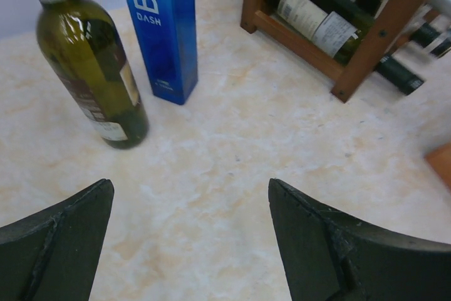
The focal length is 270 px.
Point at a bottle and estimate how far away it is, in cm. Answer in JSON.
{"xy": [77, 36], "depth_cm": 22.8}
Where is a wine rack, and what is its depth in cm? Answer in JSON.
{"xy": [342, 89], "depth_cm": 40.0}
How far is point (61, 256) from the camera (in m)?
0.090
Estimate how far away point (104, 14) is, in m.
0.242
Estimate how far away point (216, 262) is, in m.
0.327
